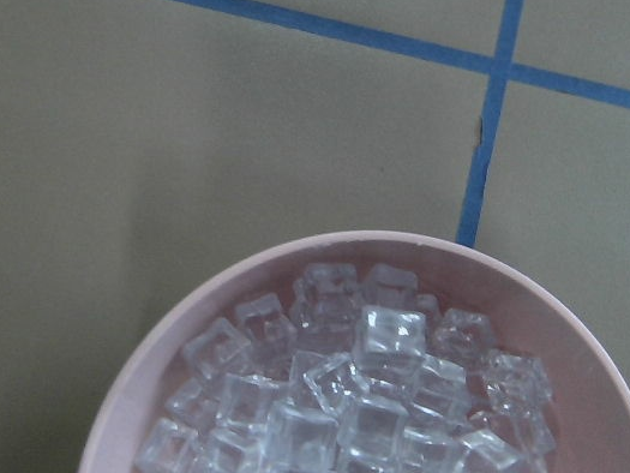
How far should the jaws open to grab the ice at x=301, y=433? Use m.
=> Best guess: 0.028 metres.
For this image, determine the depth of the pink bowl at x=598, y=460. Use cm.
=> Approximately 21.3 centimetres.
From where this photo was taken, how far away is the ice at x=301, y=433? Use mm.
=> Roughly 225 millimetres.
